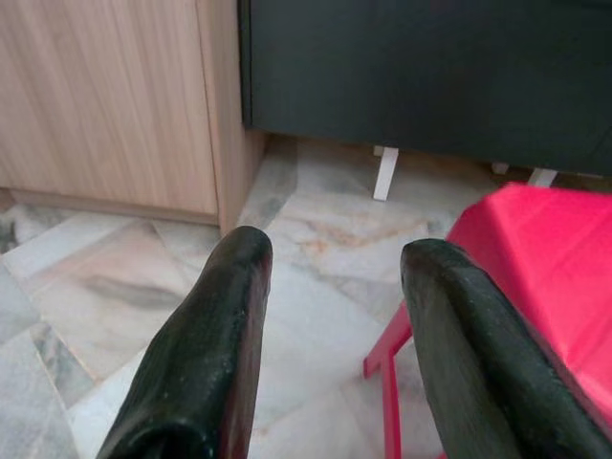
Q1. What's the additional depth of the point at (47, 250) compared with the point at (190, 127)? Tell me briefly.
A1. Something like 13.3 cm.

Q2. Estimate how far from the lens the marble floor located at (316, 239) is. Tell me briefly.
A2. Roughly 96.7 cm.

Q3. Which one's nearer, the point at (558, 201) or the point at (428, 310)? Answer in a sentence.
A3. The closer one is the point at (428, 310).

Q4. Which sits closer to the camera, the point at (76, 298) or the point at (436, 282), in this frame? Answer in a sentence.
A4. The nearer one is the point at (436, 282).

